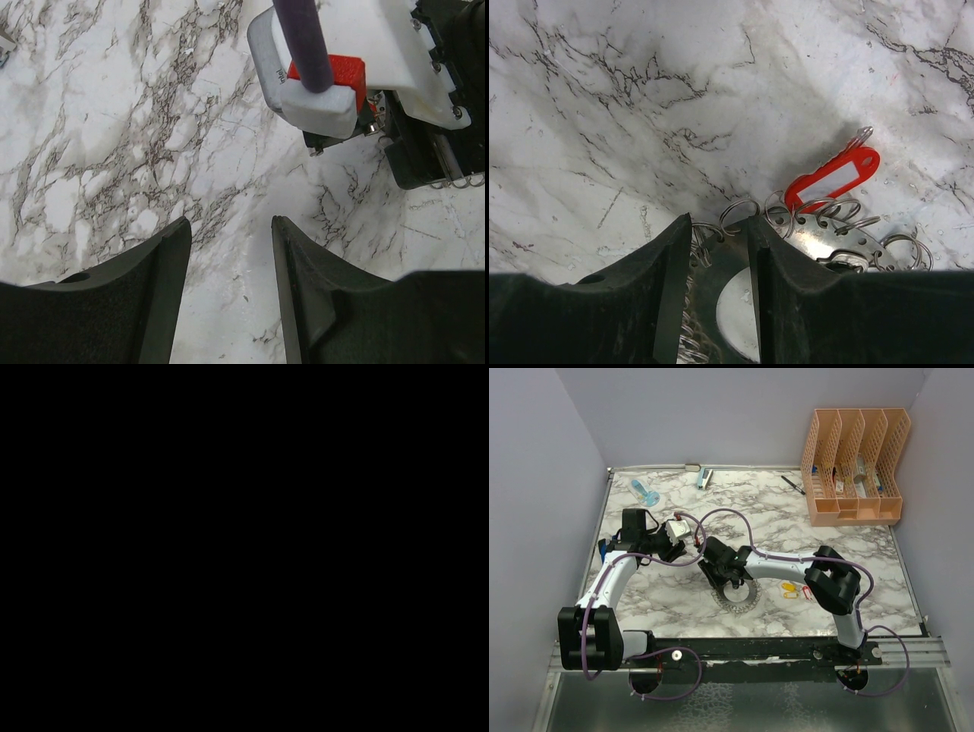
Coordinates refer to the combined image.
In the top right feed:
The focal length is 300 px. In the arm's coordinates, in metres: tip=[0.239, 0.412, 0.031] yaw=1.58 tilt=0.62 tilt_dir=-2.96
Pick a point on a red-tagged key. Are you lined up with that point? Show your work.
Red-tagged key: pixel (833, 178)
Going straight down, the gripper lands at: (723, 210)
Gap right in the picture ≈ 0.056 m
Gap up in the picture ≈ 0.019 m
Picture right, in the arm's axes = (cos(yaw), sin(yaw)) = (cos(1.58), sin(1.58)) = (-0.009, 1.000)
Picture up, in the arm's axes = (-sin(yaw), cos(yaw)) = (-1.000, -0.009)
Move = gap right × picture right + gap up × picture up = 0.056 × (-0.009, 1.000) + 0.019 × (-1.000, -0.009) = (-0.020, 0.056) m
New position = tip + move = (0.239, 0.412) + (-0.020, 0.056) = (0.219, 0.468) m
Distance to move = √((-0.020)² + 0.056²) = 0.059 m
Lined up (within 0.02 m)? 0.059 ≥ 0.02, so no
